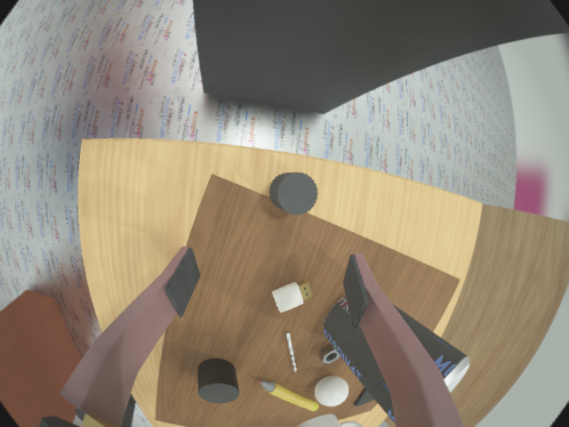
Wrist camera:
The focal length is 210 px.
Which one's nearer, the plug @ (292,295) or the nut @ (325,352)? the plug
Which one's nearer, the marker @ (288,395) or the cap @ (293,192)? the cap
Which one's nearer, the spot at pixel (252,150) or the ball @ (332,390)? the spot at pixel (252,150)
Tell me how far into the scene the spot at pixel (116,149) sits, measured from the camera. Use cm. 10.6 centimeters
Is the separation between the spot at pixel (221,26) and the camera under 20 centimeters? no
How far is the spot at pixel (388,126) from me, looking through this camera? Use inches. 40.1 inches
